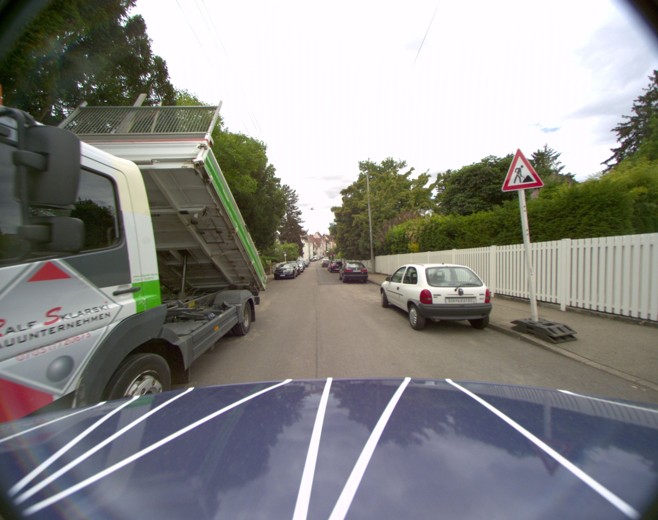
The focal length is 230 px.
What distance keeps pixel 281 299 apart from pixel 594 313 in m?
9.42

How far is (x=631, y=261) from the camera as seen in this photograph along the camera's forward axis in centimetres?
421

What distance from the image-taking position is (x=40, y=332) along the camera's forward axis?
4.50ft

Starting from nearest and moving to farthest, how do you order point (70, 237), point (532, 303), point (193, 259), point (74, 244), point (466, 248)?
point (74, 244), point (70, 237), point (193, 259), point (532, 303), point (466, 248)

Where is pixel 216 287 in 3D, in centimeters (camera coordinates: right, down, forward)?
(-288, 61, 582)

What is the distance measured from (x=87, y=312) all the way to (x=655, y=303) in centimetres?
757

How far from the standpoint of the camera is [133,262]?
2.08 m

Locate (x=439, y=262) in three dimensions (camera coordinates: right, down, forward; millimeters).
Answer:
(5050, 18, 10741)

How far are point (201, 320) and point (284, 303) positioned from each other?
547 cm

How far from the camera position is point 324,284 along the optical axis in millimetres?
15993

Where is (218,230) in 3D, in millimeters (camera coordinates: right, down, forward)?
(-1965, -559, 4049)

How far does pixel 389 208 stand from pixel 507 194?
18.9 metres

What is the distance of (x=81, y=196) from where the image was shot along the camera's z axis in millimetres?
2068

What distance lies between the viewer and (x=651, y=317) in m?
4.01

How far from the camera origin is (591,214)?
532 cm

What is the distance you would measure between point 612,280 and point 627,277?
0.76 ft

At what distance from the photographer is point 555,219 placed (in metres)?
6.00

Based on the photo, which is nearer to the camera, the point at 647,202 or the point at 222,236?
the point at 222,236

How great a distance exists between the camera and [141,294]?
2.11m

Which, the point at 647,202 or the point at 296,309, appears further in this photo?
the point at 647,202

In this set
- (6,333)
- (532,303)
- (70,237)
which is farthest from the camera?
(532,303)

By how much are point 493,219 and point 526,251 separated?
276cm

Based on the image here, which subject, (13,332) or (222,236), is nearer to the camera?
(13,332)
